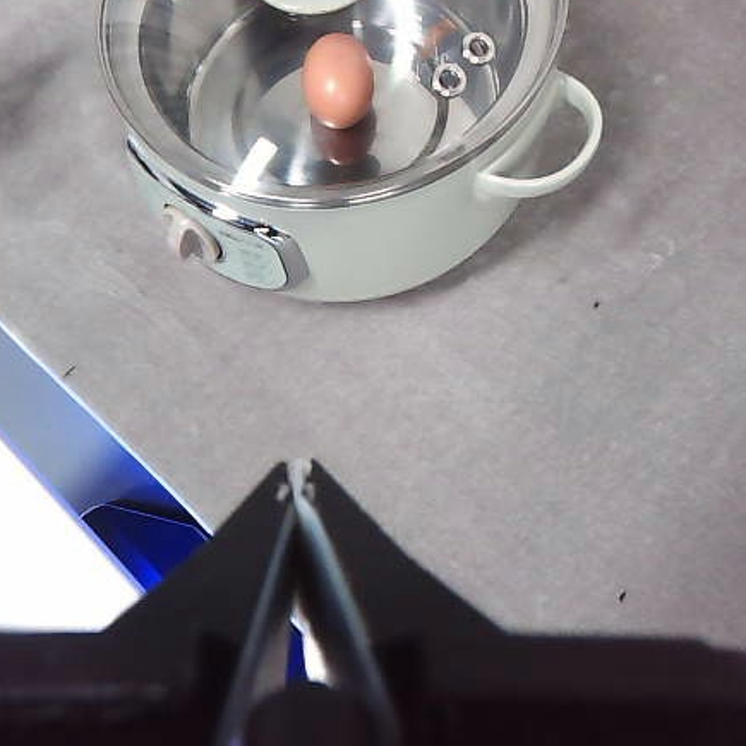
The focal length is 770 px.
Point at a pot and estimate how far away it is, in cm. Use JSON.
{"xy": [388, 239], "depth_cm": 39.1}
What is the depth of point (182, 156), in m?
0.384
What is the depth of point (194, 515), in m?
0.452
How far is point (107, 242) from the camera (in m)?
0.524
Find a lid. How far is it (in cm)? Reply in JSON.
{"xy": [491, 26], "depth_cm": 43.1}
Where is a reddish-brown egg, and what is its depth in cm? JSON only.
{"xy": [336, 78], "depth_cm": 43.7}
